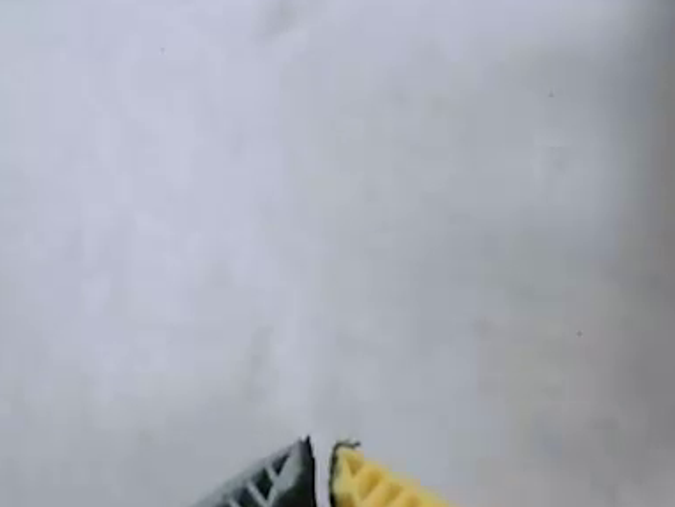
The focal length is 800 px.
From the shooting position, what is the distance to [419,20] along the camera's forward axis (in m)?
0.23

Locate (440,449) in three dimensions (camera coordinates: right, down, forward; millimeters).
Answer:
(22, 42, 167)

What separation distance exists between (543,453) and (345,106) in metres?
0.10

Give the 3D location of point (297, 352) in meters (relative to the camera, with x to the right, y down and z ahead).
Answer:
(-0.009, 0.022, 0.180)

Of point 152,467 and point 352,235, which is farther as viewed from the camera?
point 352,235

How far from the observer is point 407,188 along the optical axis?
7.94 inches

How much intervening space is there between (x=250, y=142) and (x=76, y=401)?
0.08 m

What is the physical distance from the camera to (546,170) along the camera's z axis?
20.2 cm

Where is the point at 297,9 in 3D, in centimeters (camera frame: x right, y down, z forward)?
(-1.1, -6.9, 23.5)

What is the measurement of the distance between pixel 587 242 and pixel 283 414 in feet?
0.27

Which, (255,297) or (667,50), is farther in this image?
(667,50)

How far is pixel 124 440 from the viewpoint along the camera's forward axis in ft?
0.56

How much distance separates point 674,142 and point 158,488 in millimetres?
151

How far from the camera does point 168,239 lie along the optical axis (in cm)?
19.8

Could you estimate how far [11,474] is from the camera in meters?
0.17

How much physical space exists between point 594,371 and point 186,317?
9.4 centimetres

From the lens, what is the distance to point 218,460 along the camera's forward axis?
6.63 inches

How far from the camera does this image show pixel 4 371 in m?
0.18

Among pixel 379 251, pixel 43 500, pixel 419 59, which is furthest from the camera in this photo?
pixel 419 59

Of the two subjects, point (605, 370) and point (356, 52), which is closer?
point (605, 370)

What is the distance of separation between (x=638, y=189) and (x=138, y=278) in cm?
12.4

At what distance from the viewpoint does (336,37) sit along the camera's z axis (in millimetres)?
229

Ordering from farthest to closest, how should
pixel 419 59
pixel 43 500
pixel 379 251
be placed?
1. pixel 419 59
2. pixel 379 251
3. pixel 43 500
